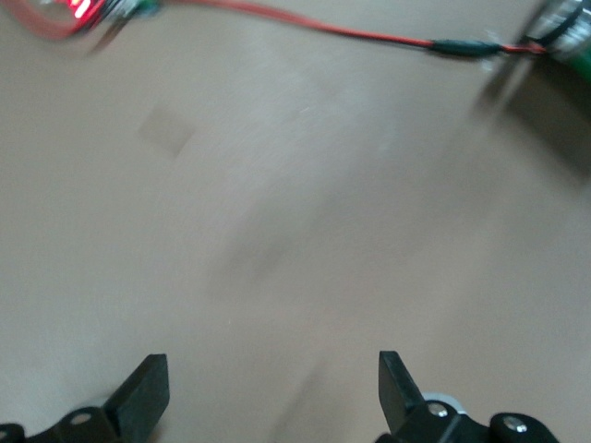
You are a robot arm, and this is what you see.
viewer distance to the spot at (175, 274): 23.0 centimeters
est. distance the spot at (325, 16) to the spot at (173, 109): 12.8 centimeters
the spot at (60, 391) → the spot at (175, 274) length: 9.6 centimeters
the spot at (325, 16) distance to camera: 25.7 centimeters
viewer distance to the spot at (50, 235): 21.8 centimeters
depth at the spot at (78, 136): 22.4 centimeters
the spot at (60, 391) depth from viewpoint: 21.4 centimeters
